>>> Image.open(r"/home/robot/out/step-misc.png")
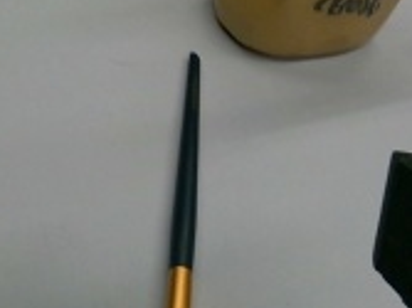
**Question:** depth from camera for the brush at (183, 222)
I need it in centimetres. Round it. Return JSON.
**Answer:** {"estimate_cm": 18}

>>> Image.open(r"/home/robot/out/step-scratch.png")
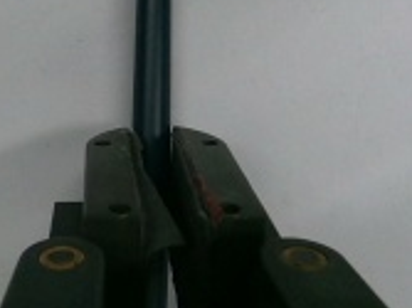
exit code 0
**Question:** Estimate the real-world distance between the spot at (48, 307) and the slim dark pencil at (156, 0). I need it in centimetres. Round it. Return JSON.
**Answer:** {"estimate_cm": 7}

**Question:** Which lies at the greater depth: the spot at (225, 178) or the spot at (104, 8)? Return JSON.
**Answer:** {"estimate": "spot at (104, 8)"}

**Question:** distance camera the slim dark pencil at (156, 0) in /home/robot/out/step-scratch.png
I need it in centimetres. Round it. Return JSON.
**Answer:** {"estimate_cm": 10}

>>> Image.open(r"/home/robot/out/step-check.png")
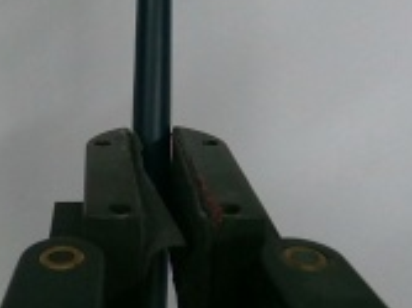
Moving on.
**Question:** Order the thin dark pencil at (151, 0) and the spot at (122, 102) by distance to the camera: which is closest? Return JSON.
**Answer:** {"estimate": "thin dark pencil at (151, 0)"}

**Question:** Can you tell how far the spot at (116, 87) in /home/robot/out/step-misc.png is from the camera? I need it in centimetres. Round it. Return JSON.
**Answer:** {"estimate_cm": 22}

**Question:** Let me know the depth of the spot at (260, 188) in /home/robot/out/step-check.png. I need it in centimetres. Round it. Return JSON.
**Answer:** {"estimate_cm": 15}

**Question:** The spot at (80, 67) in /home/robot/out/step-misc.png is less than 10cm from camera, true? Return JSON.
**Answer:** {"estimate": false}

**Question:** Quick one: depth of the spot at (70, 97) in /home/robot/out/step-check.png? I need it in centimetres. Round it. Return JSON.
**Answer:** {"estimate_cm": 14}

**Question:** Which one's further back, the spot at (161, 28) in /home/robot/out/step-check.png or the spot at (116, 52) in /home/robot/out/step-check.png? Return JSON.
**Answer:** {"estimate": "spot at (116, 52) in /home/robot/out/step-check.png"}

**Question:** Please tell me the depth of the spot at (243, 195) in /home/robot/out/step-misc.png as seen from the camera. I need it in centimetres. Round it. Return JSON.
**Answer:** {"estimate_cm": 20}

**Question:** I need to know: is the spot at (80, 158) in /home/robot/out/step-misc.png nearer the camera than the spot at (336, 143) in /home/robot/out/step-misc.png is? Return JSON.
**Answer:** {"estimate": true}

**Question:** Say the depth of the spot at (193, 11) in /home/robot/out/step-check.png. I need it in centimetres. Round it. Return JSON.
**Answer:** {"estimate_cm": 15}

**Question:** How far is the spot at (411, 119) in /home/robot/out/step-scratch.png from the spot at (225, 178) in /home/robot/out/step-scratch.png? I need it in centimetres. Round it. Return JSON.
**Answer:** {"estimate_cm": 5}

